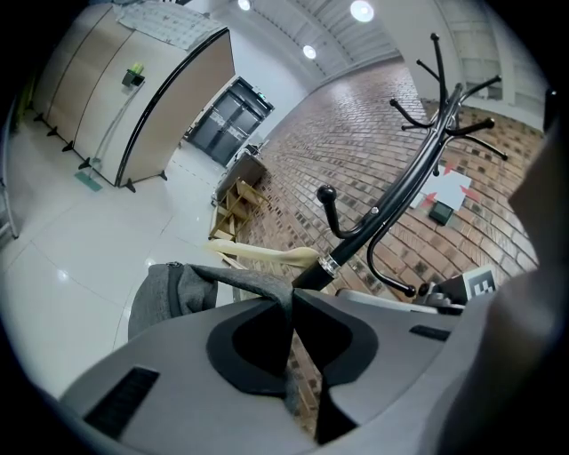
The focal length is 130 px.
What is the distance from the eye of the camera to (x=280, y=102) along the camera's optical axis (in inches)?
134.91

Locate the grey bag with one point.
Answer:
(169, 292)

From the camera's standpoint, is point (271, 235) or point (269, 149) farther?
point (269, 149)

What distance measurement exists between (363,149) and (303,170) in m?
0.565

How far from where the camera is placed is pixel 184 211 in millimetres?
1323

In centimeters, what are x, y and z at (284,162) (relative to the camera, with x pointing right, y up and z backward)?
(-0.9, 84.5, -164.3)

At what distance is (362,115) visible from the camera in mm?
953

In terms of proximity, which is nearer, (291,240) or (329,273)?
(329,273)

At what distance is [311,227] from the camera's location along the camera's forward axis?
804 mm

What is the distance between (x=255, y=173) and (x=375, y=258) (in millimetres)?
1750

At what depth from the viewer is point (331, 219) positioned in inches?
6.00

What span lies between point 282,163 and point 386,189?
1.410 m

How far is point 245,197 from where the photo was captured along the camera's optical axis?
1.215 metres

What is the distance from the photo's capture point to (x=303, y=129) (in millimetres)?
1827

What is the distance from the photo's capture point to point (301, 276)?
227mm

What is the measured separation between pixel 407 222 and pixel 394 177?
26.5 centimetres

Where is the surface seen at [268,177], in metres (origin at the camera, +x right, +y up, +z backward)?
(-0.245, 0.695, -1.794)

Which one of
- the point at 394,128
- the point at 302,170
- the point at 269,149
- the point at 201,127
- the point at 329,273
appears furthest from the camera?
the point at 201,127
